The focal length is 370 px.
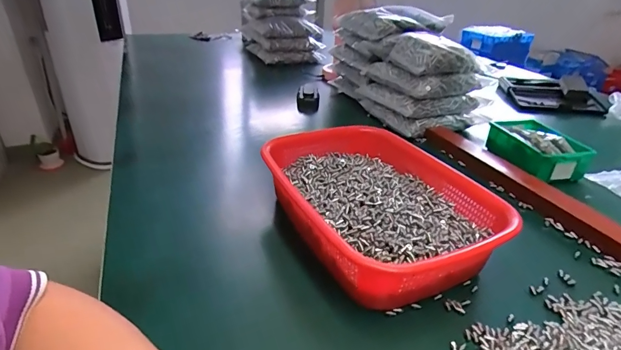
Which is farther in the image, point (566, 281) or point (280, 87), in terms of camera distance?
point (280, 87)

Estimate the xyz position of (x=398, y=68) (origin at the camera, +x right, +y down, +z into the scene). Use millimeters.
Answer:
(172, -209, 729)

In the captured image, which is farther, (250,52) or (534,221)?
(250,52)

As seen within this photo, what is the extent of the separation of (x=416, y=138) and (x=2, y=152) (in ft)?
6.505

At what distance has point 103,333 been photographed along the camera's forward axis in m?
0.259

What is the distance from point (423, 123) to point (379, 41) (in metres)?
0.191

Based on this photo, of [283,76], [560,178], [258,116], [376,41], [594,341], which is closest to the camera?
[594,341]

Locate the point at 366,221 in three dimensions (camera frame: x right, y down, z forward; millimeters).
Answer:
(60, 50, 399)

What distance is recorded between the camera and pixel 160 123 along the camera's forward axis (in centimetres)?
97.0

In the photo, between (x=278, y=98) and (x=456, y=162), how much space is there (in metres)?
0.806

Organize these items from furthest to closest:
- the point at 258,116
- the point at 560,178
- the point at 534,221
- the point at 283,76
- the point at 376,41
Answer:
the point at 258,116 > the point at 283,76 > the point at 376,41 > the point at 560,178 > the point at 534,221

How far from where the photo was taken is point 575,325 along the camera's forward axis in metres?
0.345

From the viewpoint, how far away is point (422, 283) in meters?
0.341

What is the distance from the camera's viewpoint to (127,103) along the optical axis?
0.909m

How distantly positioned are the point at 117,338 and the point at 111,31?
60.95 inches

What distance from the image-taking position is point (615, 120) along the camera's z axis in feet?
2.852

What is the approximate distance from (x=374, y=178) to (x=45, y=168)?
1.994 metres

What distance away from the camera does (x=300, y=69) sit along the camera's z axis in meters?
1.197

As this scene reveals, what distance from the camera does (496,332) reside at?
336 millimetres

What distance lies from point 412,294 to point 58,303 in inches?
11.39

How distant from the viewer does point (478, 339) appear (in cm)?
33.0

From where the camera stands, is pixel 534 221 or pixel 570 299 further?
pixel 534 221

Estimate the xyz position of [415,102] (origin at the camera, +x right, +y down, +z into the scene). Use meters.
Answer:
(0.197, -0.136, 0.700)
